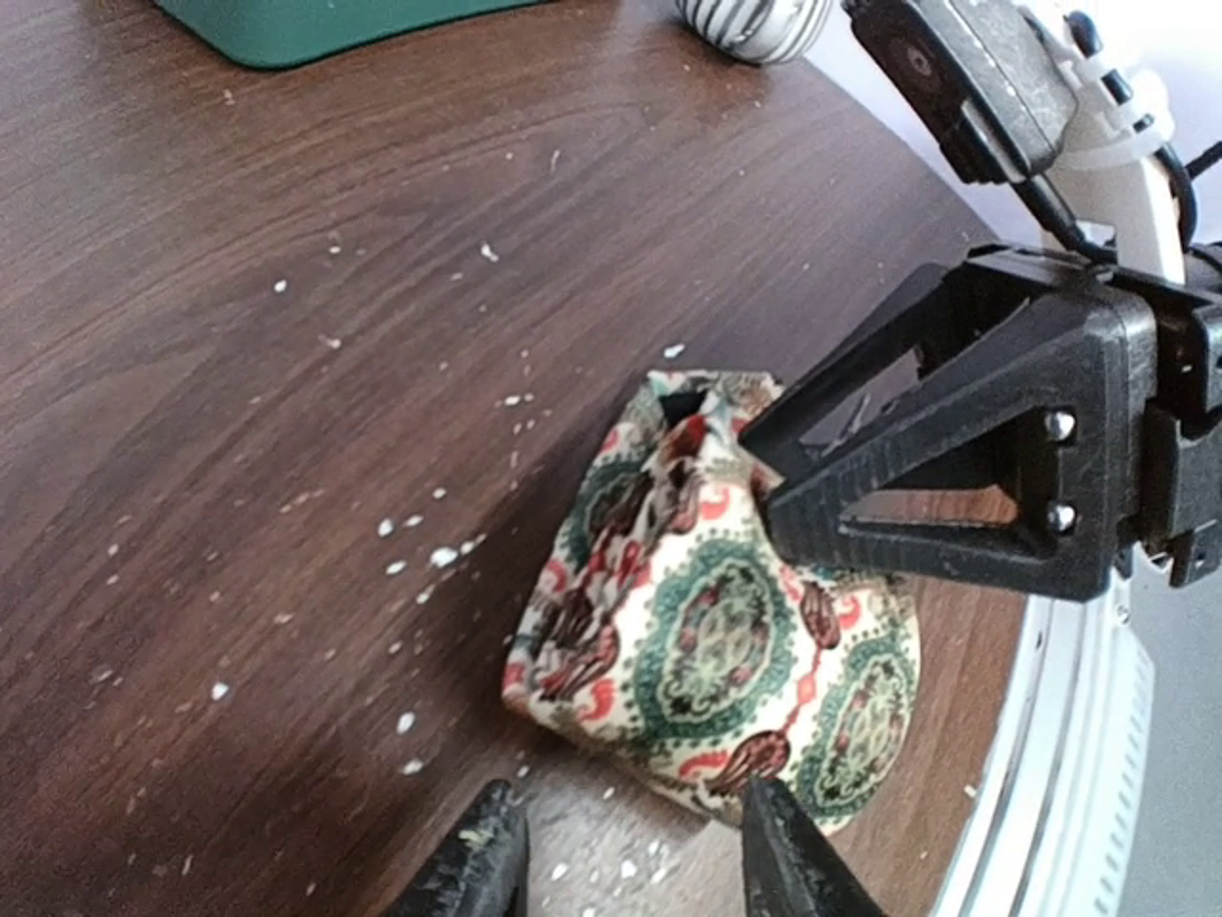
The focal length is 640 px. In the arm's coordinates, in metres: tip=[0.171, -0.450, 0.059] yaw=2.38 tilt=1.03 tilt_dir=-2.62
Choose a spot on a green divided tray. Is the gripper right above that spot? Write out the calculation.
Green divided tray: at (260, 33)
Spot straight below the gripper: (545, 805)
Error right in the image ≈ -0.143 m
Error up in the image ≈ 0.223 m
Image right, in the arm's axes = (cos(yaw), sin(yaw)) = (cos(2.38), sin(2.38)) = (-0.724, 0.690)
Image up, in the arm's axes = (-sin(yaw), cos(yaw)) = (-0.690, -0.724)
Move = error right × image right + error up × image up = -0.143 × (-0.724, 0.690) + 0.223 × (-0.690, -0.724) = (-0.050, -0.260) m
New position = tip + move = (0.171, -0.450) + (-0.050, -0.260) = (0.121, -0.710) m
Length of the move = √((-0.050)² + (-0.260)²) = 0.265 m
Lined up (within 0.02 m)? 0.265 ≥ 0.02, so no
